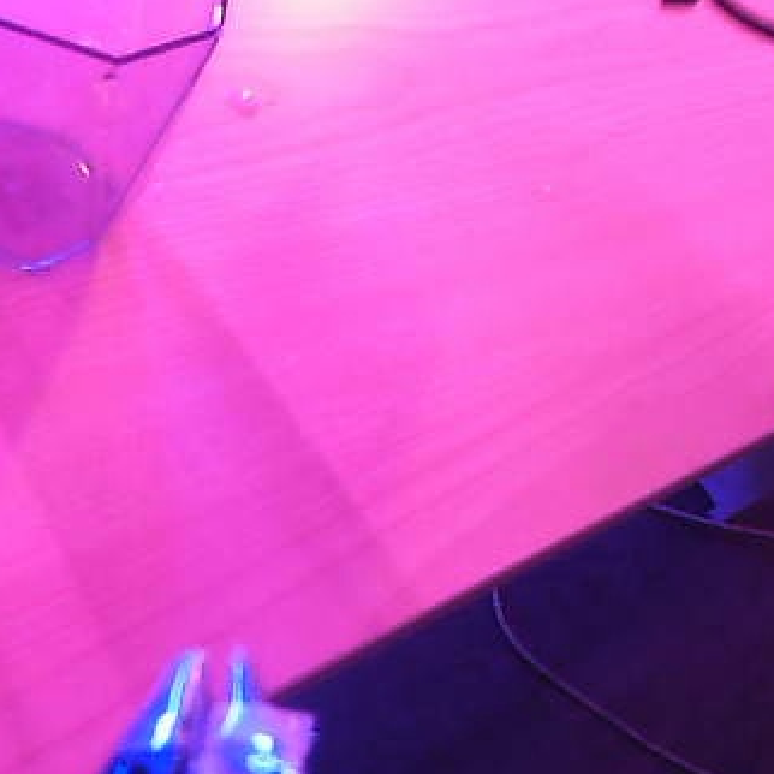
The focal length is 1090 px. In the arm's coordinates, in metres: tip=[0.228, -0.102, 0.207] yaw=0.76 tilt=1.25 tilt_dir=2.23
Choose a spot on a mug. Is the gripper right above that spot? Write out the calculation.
Mug: at (1, 44)
Going straight down, the gripper lands: below the image
Gap right in the image ≈ -0.046 m
Gap up in the image ≈ 0.171 m
Image right, in the arm's axes = (cos(yaw), sin(yaw)) = (cos(0.76), sin(0.76)) = (0.725, 0.689)
Image up, in the arm's axes = (-sin(yaw), cos(yaw)) = (-0.689, 0.725)
Move = gap right × image right + gap up × image up = -0.046 × (0.725, 0.689) + 0.171 × (-0.689, 0.725) = (-0.151, 0.092) m
New position = tip + move = (0.228, -0.102) + (-0.151, 0.092) = (0.077, -0.010) m
Distance to move = √((-0.151)² + 0.092²) = 0.177 m
Lined up (within 0.02 m)? 0.177 ≥ 0.02, so no
